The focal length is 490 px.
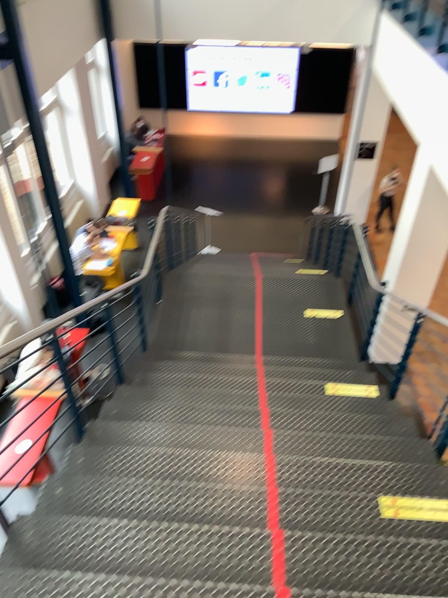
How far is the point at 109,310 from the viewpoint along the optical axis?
3947 millimetres

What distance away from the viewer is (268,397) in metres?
3.83

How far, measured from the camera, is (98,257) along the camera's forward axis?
2975mm

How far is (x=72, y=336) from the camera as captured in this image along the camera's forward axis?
10.1ft

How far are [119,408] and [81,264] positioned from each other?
45.2 inches

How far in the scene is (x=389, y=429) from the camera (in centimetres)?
323

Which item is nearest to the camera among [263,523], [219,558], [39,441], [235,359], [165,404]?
[219,558]

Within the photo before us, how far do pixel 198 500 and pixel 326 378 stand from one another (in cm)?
219

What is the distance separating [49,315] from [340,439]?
6.42ft

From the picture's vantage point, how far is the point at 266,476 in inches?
75.9

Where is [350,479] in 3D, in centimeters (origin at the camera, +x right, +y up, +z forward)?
(68, -99, 262)

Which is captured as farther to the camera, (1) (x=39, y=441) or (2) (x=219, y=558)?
(1) (x=39, y=441)

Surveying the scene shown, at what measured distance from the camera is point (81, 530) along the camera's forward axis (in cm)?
208

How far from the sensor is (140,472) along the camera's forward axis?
2.62m

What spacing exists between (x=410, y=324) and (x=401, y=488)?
1.20m

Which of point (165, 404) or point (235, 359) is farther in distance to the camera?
point (235, 359)

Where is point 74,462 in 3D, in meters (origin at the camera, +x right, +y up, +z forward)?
(-0.81, -0.93, 2.69)

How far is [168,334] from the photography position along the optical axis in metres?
4.96

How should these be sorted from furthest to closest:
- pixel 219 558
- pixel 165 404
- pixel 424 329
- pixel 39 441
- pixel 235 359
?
1. pixel 235 359
2. pixel 165 404
3. pixel 424 329
4. pixel 39 441
5. pixel 219 558

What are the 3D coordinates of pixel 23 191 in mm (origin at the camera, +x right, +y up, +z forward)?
(-988, 500, 2432)

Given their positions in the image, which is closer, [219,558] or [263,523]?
[219,558]

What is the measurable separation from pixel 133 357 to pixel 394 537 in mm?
2998

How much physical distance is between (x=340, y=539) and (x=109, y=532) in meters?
0.99
